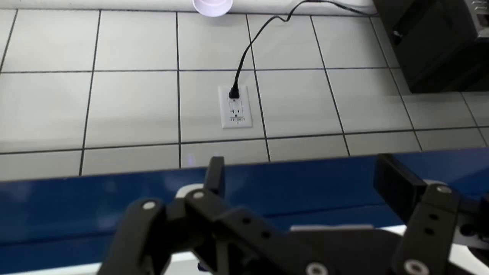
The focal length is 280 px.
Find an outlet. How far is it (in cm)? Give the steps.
Pixel: (235, 106)
Edge pixels: (220, 108), (249, 105)
Size in pixels = sqrt((249 - 220)^2 + (108 - 105)^2) = 29 px
Actual size ≈ 7.2 cm
Distance from the camera = focal length * actual size / size in pixels = 280 * 7.2 / 29 = 69.5 cm
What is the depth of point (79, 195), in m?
0.24
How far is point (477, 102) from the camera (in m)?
0.81
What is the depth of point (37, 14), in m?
0.72
